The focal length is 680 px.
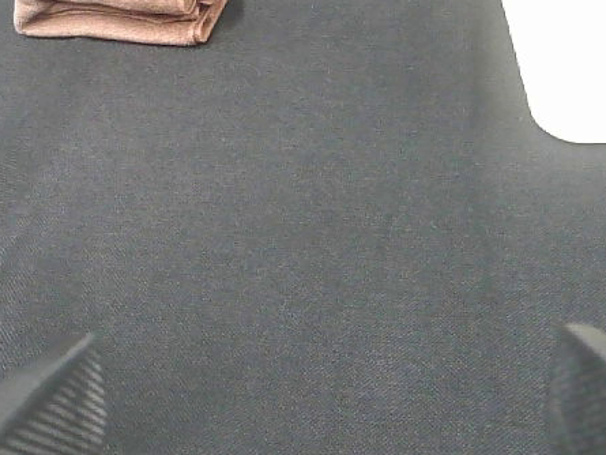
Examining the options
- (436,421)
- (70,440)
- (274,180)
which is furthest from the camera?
(274,180)

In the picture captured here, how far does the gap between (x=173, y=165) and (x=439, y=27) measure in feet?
0.809

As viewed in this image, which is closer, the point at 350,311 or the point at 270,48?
the point at 350,311

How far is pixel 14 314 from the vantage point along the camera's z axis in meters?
0.408

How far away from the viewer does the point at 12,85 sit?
531 mm

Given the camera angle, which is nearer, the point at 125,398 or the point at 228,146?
the point at 125,398

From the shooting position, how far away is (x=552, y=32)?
52.2cm

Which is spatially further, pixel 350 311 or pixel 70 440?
pixel 350 311

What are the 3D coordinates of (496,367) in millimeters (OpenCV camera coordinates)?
(105, 75, 370)

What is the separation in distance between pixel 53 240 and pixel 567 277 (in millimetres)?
316

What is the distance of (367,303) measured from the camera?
15.68 inches

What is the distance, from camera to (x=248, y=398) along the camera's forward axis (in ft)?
1.210

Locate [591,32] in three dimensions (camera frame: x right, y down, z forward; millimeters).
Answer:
(220, -149, 512)

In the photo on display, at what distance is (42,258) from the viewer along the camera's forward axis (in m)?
0.431

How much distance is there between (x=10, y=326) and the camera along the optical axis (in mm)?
403

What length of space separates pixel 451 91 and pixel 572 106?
8.6cm

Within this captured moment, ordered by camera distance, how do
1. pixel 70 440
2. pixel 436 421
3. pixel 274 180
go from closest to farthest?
pixel 70 440 → pixel 436 421 → pixel 274 180

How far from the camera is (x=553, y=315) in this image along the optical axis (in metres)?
0.387

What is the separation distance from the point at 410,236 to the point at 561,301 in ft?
0.314

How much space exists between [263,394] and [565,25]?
14.44 inches

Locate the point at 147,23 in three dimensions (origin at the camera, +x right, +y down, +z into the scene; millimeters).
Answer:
(-128, -168, 562)

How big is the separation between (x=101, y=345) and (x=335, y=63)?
0.276 meters

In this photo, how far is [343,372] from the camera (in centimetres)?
37.3
